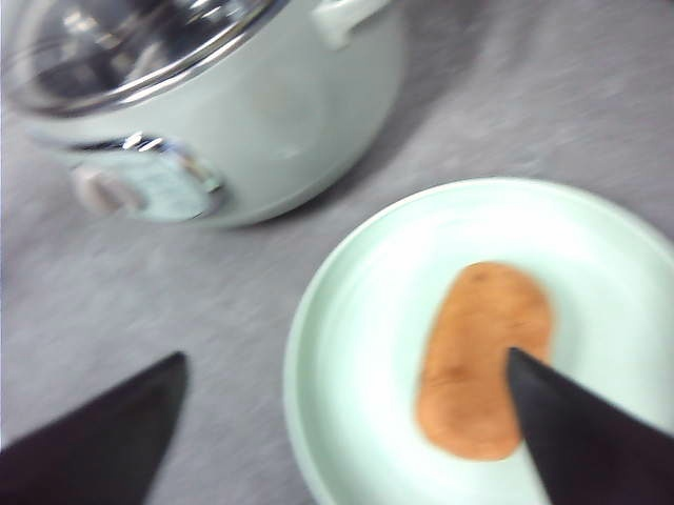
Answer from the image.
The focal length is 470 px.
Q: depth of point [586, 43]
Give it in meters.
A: about 0.313 meters
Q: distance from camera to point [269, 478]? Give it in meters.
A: about 0.261 meters
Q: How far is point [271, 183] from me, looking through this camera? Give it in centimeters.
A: about 27.3 centimeters
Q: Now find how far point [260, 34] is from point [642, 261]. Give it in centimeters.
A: about 20.7 centimeters
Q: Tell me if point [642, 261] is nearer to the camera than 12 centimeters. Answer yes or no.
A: no
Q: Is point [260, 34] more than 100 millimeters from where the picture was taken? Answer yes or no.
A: yes
